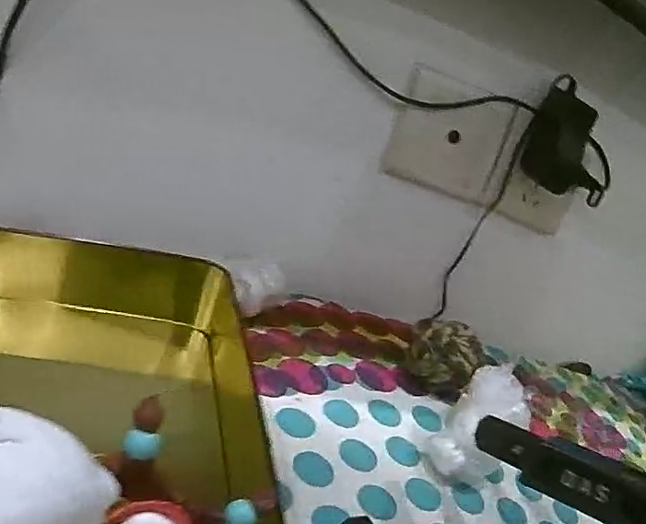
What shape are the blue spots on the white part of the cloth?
Round dots
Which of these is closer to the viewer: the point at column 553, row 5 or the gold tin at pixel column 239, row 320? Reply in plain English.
The gold tin at pixel column 239, row 320 is closer to the camera.
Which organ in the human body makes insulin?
The pancreas
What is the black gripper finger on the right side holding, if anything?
It doesn't appear to be holding anything.
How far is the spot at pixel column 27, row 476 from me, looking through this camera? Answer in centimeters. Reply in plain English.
Around 13.3 centimetres.
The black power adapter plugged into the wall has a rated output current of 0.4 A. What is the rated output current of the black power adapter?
0.4 A
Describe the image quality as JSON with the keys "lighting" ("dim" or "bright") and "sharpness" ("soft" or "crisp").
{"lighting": "dim", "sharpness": "soft"}
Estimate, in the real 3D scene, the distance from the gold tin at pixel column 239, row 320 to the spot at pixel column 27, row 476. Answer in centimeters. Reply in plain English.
About 16.2 centimetres apart.
